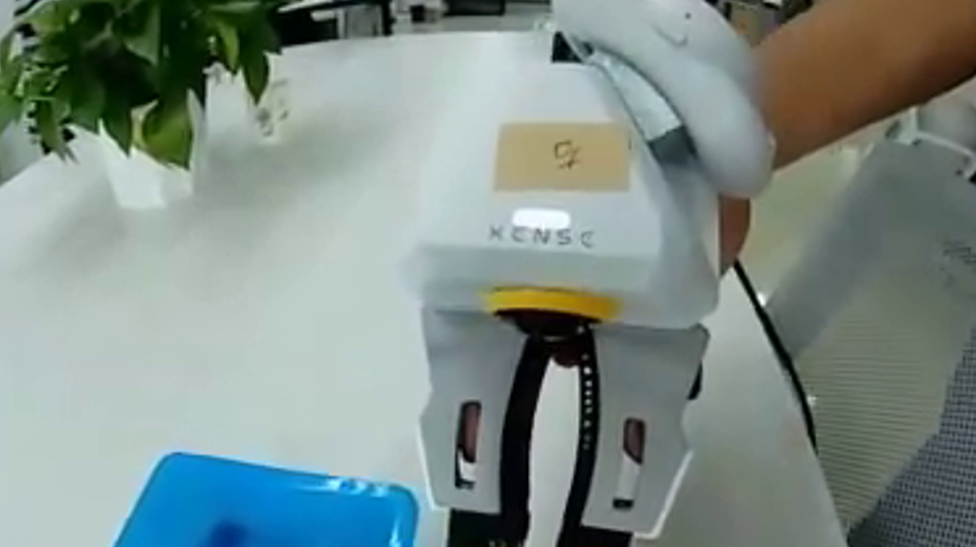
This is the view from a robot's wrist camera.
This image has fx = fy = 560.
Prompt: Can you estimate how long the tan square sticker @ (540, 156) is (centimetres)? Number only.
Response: 2.4

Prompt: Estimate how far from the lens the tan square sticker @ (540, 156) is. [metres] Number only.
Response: 0.101

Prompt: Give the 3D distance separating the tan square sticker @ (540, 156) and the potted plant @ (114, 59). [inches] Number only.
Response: 20.8

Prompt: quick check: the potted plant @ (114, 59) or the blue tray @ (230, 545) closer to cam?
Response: blue tray

